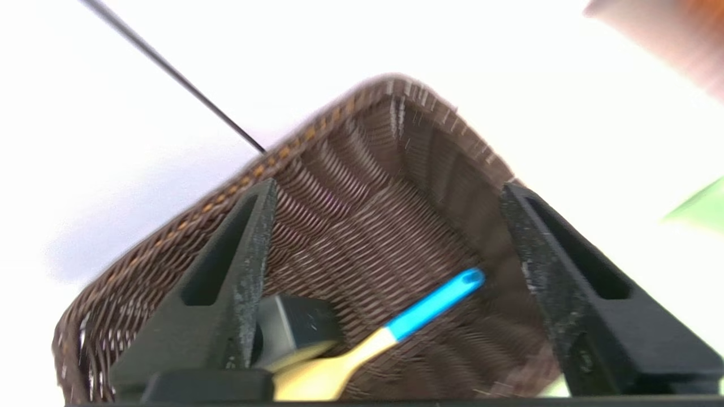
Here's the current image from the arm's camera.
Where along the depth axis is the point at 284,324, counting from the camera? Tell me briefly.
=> The point at 284,324 has a depth from the camera of 19.3 centimeters.
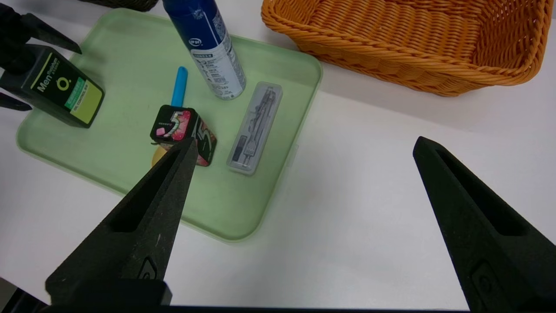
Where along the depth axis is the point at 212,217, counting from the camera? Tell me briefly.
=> The point at 212,217 has a depth from the camera of 33.4 centimeters.
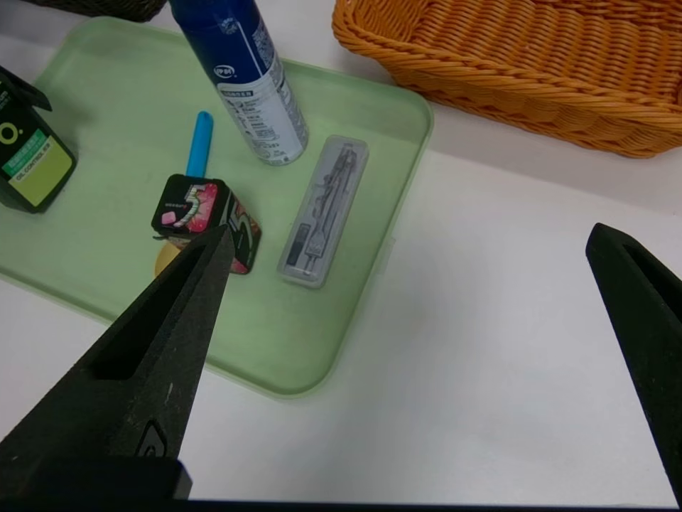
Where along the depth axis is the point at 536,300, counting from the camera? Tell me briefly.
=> The point at 536,300 has a depth from the camera of 32.0 centimeters.
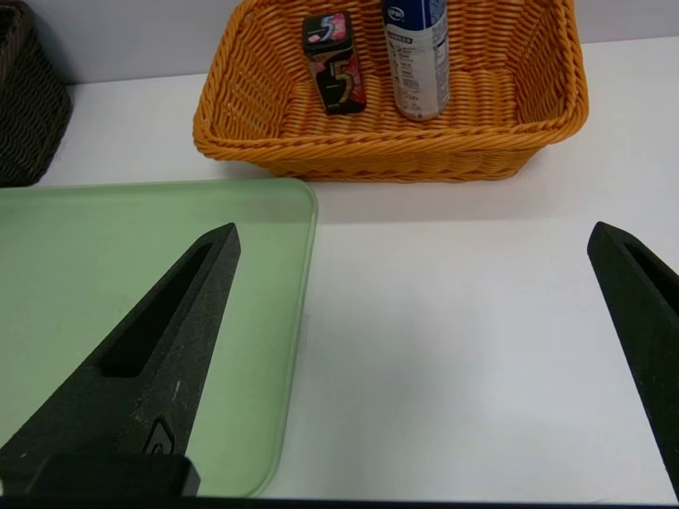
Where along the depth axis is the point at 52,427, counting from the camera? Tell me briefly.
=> The point at 52,427 has a depth from the camera of 6.6 centimeters.
